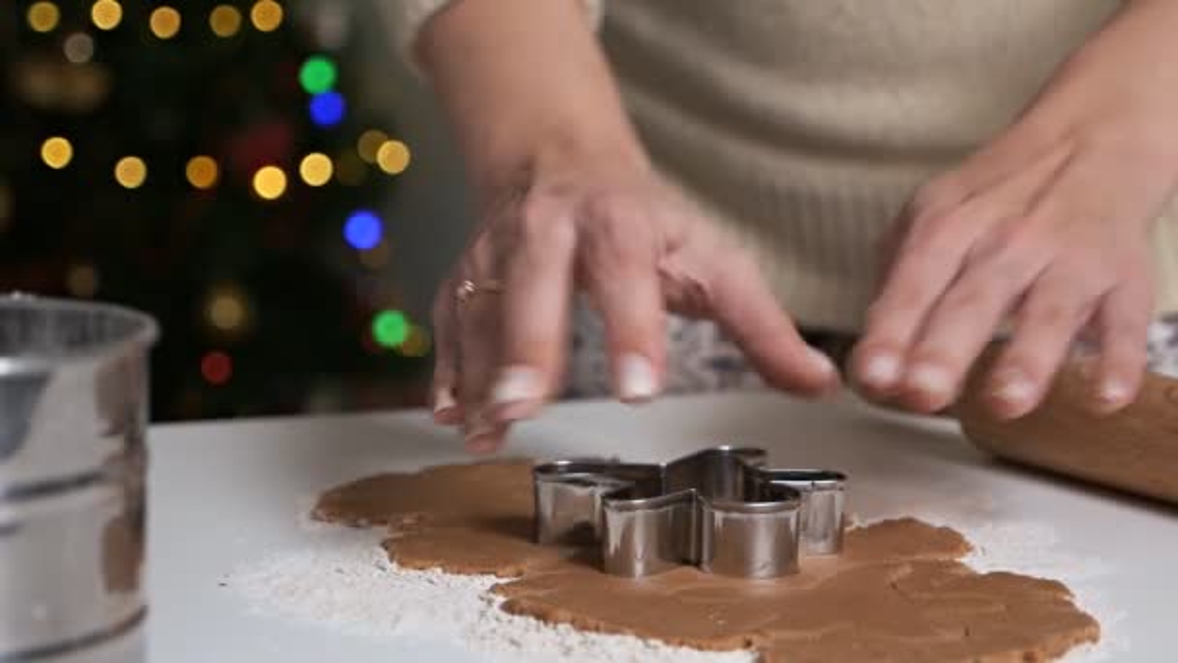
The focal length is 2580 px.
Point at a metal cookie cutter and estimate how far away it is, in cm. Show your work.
Pixel: (692, 512)
Opposite edges: (537, 505), (839, 516)
Apparent span = √((839 − 537)² + (516 − 505)²) = 302 px
Physical span ≈ 9.0 cm
Depth = focal length × physical span / apparent span = 2580 × 9.0 / 302 = 76.9 cm
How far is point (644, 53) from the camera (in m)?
1.08
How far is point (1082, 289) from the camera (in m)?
0.81
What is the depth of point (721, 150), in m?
1.05
